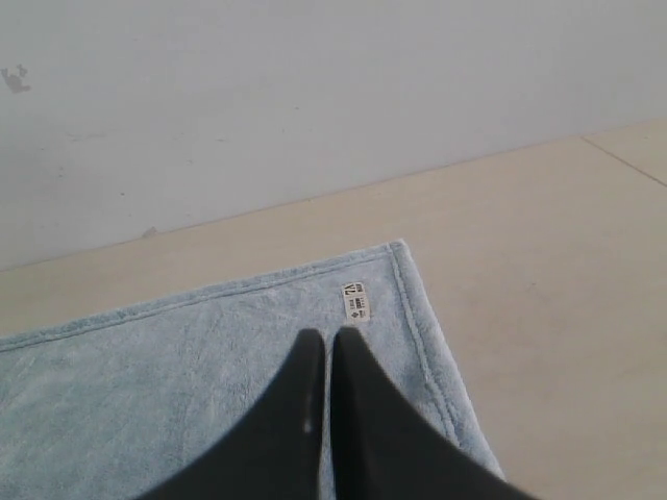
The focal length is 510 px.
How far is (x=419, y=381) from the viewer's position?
1.207 feet

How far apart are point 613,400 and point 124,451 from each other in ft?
1.082

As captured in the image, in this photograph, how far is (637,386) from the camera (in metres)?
0.326

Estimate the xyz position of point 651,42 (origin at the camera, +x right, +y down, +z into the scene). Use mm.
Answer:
(379, -220, 614)

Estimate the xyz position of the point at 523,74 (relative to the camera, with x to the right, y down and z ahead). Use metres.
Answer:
(0.230, -0.185, 0.622)

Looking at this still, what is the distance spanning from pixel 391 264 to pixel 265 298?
0.128m

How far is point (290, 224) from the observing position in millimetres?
634

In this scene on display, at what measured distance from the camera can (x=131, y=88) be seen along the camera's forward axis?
23.19 inches

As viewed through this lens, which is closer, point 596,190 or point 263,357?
point 263,357

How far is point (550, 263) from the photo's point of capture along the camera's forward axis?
454mm

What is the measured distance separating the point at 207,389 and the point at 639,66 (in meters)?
0.612

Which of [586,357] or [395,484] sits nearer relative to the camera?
[395,484]

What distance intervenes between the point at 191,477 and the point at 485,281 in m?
0.417

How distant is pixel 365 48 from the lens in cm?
58.9

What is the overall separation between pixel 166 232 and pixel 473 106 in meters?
0.432

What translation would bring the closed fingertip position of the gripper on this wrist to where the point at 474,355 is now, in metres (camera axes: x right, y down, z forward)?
(0.105, 0.062, 0.259)

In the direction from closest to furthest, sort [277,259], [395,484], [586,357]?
[395,484] < [586,357] < [277,259]

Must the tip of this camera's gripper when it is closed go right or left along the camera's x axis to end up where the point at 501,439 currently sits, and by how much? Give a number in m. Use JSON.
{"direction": "right", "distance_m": 0.104}

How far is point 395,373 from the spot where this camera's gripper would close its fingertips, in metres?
0.274

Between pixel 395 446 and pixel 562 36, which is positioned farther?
pixel 562 36

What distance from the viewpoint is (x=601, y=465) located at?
0.943ft

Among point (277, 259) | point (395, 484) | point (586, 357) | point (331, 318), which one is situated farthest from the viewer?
point (277, 259)

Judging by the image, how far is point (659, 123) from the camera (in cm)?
65.0

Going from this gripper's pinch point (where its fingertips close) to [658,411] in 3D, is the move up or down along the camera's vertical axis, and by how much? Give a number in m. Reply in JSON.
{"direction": "down", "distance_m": 0.078}

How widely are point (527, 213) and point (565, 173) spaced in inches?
3.83

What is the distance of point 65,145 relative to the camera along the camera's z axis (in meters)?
0.617

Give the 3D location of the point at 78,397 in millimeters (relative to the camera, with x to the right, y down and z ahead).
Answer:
(-211, 141, 431)
